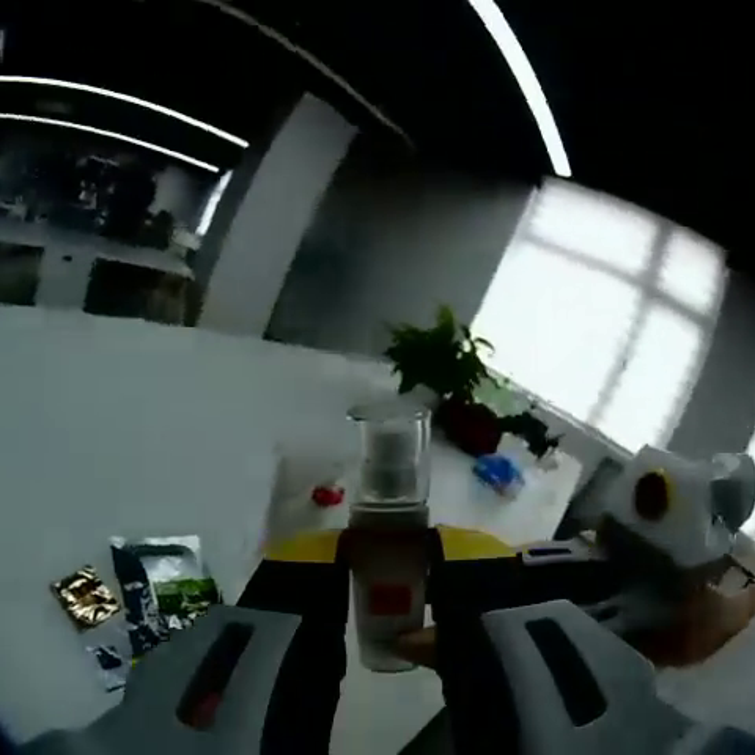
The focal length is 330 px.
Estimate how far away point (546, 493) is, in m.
0.97
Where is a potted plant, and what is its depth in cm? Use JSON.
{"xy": [434, 357], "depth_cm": 107.7}
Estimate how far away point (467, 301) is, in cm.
247.7
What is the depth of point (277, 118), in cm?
202.0
